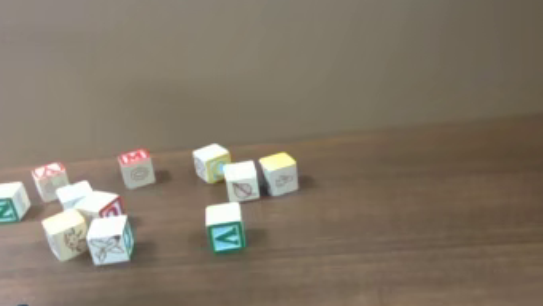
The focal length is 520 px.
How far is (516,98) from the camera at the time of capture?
0.63 meters

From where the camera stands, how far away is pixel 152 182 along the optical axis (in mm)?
576

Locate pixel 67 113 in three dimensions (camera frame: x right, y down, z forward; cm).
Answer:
(-24.6, -4.7, 63.1)

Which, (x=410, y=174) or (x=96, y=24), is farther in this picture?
(x=96, y=24)

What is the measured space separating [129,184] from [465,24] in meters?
0.42

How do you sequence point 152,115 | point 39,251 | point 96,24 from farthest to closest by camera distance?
point 152,115 → point 96,24 → point 39,251

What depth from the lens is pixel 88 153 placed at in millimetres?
655

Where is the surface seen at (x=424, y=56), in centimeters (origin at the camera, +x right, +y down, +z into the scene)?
(18.0, -11.4, 60.3)

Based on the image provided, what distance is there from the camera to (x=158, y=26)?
585 mm

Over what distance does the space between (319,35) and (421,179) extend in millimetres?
201

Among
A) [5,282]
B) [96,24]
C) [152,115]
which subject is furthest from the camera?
[152,115]

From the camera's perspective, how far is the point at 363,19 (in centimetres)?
58.3

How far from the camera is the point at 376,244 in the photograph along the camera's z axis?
429 mm

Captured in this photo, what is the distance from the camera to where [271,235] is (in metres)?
0.46

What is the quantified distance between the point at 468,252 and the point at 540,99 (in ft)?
1.04

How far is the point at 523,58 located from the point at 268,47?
30.3 centimetres

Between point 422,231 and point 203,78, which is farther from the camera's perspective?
point 203,78

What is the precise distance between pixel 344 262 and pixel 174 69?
31.8 cm

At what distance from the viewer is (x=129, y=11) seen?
0.58 meters

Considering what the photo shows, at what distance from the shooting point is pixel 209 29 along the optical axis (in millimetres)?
586

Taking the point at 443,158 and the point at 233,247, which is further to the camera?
the point at 443,158

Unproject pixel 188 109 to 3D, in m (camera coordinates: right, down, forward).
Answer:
(-0.100, -0.053, 0.629)

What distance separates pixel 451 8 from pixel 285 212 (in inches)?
11.95
